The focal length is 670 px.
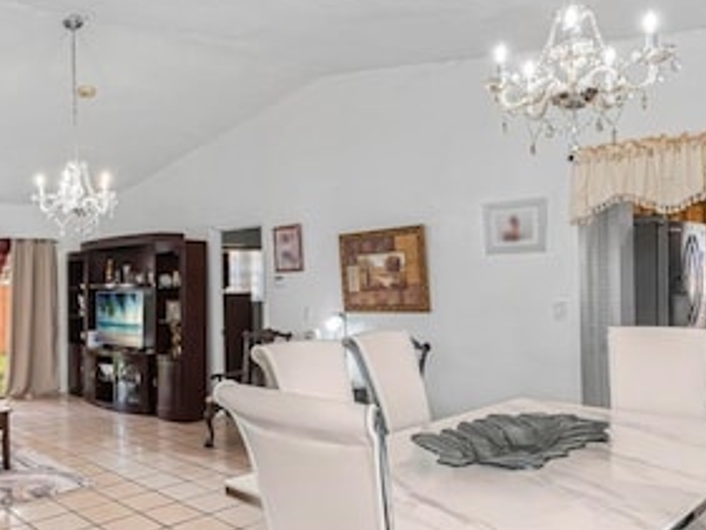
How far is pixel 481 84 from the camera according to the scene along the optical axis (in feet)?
16.7

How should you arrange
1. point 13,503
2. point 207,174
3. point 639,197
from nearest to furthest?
point 13,503 < point 639,197 < point 207,174

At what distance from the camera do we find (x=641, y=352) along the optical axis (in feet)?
10.9

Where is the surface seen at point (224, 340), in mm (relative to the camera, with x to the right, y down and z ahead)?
(-1312, 753, 6584)

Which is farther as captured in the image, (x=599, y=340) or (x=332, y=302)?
(x=332, y=302)

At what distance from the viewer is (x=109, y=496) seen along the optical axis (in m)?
3.95

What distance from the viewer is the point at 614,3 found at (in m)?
3.88

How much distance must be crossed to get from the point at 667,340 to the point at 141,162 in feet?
16.9

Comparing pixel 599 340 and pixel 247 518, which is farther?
pixel 599 340

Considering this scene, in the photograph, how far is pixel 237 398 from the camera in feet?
5.08

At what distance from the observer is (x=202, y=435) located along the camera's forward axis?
18.7 feet

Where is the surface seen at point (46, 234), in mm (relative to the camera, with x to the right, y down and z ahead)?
(-3696, -372, 7502)

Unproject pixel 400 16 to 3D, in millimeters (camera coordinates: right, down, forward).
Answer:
(225, -1431, 4068)

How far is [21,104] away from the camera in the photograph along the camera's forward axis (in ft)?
16.3

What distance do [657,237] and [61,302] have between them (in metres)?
6.06

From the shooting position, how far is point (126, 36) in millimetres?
4188

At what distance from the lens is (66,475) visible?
430cm

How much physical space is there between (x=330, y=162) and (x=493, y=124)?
4.59 feet

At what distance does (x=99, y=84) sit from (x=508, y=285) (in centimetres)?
336

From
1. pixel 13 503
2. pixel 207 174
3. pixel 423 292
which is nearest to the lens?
pixel 13 503

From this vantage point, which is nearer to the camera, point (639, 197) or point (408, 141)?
point (639, 197)

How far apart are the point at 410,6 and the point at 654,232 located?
255 cm

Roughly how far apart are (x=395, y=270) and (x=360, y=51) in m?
1.66
